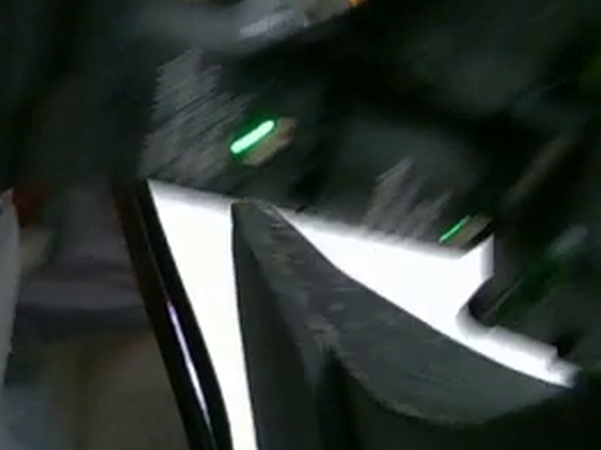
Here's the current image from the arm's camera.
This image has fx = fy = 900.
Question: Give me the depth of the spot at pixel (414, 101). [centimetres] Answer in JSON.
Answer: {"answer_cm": 21.2}

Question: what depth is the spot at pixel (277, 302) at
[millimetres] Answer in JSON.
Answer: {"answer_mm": 99}

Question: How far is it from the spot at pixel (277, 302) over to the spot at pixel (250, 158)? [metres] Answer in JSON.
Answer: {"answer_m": 0.121}

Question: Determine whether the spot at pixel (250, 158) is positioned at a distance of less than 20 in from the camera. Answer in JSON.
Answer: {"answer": true}

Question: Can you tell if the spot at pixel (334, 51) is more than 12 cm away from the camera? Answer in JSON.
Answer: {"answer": true}

